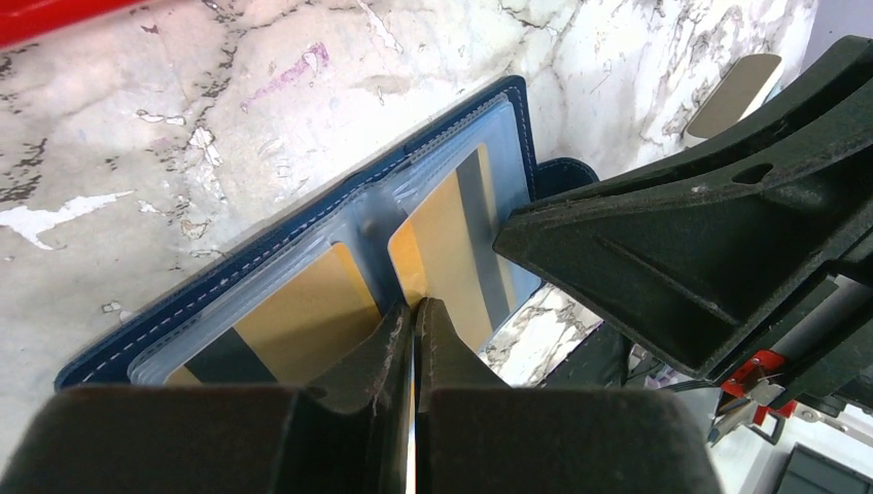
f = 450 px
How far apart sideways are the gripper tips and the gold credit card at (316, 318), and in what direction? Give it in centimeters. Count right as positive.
-2.8
